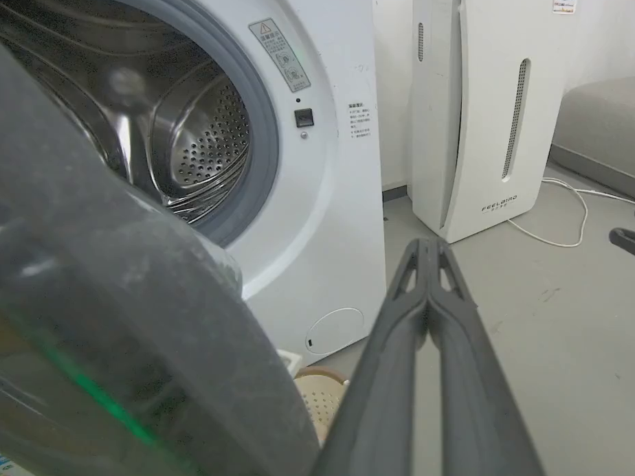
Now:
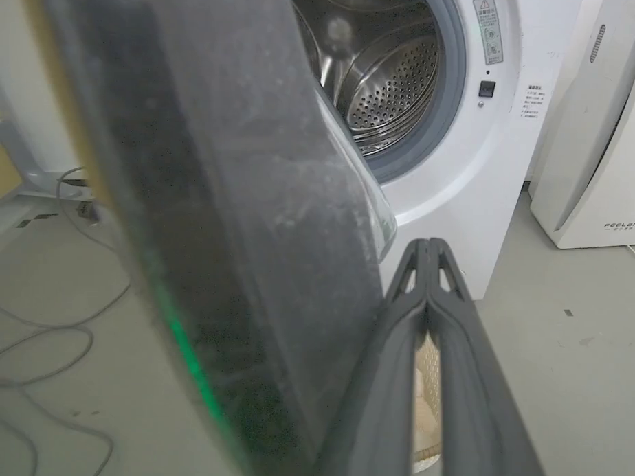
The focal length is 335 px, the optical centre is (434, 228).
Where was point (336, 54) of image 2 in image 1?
[132, 109]
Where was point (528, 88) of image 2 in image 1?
[348, 108]
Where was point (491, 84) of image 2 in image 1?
[306, 112]
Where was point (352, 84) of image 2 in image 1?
[164, 137]
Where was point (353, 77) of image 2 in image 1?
[162, 129]
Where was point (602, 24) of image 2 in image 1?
[419, 23]
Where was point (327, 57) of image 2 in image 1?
[120, 115]
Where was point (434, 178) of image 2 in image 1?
[282, 224]
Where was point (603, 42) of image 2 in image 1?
[425, 40]
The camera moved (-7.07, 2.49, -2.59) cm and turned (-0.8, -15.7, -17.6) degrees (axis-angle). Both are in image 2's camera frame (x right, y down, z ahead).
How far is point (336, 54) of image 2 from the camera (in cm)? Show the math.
Match in image 1: (132, 109)
Lens distortion: too large to triangulate
Depth by eye: about 73.2 cm
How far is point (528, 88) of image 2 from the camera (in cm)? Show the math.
Match in image 1: (348, 108)
Lens distortion: small
Without the rotation = (348, 108) rotated by (0.8, 15.7, 17.6) degrees = (480, 99)
Disparity in x = 480 - 528 = -48 px
Pixels from centre = 480 - 434 = 46 px
Depth = (focal length * move right - pixels from centre * move ahead) / disparity = (335 * (-7.07) - 46 * (-2.59)) / (-48) = (-2368.45 - (-119.14)) / (-48) = -2249.31 / (-48) = 46.9 cm
